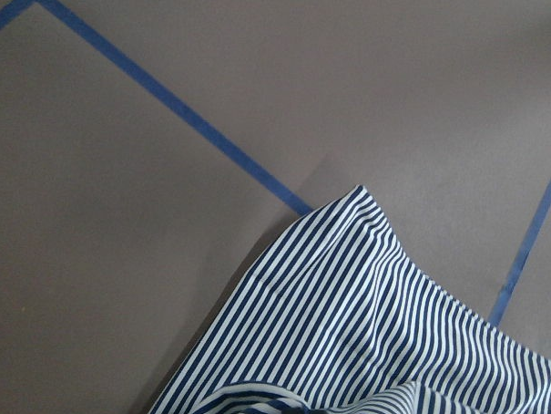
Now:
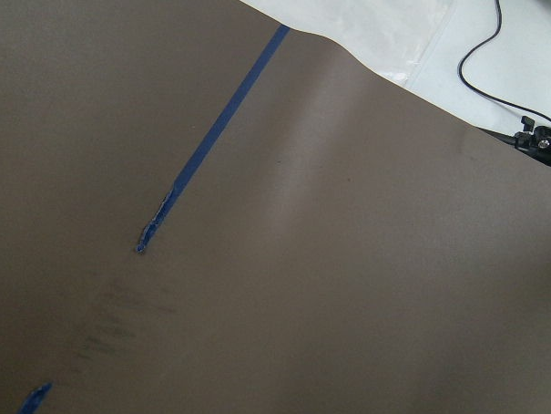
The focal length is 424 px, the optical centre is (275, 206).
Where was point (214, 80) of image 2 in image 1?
out of view
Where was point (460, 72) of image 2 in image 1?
out of view
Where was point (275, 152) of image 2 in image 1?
out of view
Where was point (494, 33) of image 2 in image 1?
out of view
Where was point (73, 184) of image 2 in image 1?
out of view
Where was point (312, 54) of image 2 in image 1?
out of view
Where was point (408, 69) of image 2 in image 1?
out of view
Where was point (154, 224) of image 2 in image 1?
out of view
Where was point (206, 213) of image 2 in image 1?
out of view
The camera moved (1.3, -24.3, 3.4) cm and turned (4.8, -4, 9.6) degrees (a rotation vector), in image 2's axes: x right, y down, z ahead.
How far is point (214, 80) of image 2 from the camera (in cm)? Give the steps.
Match in image 1: out of view, so can't triangulate
Depth: about 38.2 cm
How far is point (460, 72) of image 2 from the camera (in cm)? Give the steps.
Match in image 1: out of view, so can't triangulate
Depth: about 56.8 cm
